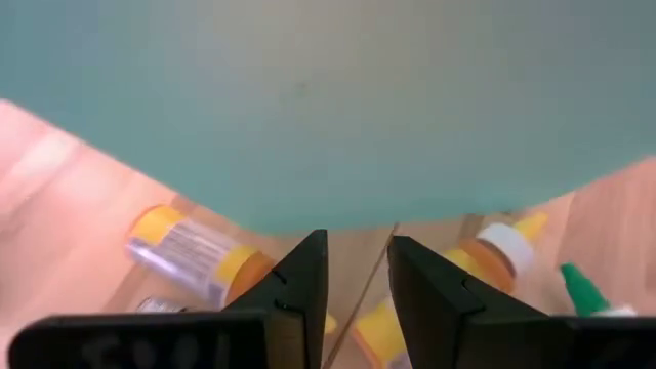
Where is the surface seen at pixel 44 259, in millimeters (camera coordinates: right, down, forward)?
(-184, 46, 211)

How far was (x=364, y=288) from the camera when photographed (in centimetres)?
19.0

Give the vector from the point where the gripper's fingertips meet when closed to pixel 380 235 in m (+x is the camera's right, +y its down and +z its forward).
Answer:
(0.020, 0.010, 0.093)

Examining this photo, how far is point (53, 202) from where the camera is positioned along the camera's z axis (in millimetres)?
229

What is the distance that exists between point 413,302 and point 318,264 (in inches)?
1.02

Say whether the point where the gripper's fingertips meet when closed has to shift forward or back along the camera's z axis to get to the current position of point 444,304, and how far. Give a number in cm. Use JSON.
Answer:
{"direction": "back", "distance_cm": 4.3}

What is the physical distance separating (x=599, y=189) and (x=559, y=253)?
0.054 metres

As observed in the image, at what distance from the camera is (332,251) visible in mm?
200

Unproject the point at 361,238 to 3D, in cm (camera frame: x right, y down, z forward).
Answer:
(1.9, 3.1, 20.2)

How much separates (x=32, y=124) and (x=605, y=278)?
0.410 m

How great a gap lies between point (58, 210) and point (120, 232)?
52 millimetres

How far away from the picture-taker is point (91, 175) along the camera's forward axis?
0.237m

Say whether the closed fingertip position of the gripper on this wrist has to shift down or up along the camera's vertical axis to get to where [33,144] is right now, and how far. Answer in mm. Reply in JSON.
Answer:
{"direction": "up", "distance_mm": 53}

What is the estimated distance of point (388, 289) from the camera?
0.188 m

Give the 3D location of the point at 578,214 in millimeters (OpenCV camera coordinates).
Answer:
(150, 16, 198)

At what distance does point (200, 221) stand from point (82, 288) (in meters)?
0.080

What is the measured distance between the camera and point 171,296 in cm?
19.5

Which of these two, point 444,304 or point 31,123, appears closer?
point 444,304

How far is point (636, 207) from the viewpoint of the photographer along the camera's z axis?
0.198m

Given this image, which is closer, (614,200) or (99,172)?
(614,200)

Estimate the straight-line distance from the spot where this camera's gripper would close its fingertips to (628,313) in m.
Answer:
0.137

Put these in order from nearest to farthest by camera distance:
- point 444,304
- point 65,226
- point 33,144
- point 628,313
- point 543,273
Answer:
point 444,304 → point 628,313 → point 543,273 → point 65,226 → point 33,144

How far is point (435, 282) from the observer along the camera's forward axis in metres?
0.072

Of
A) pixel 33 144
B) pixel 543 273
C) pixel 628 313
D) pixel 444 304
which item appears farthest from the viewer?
pixel 33 144

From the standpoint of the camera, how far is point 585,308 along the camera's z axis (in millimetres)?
158

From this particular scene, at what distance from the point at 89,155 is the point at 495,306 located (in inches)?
11.13

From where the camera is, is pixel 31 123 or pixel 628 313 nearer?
pixel 628 313
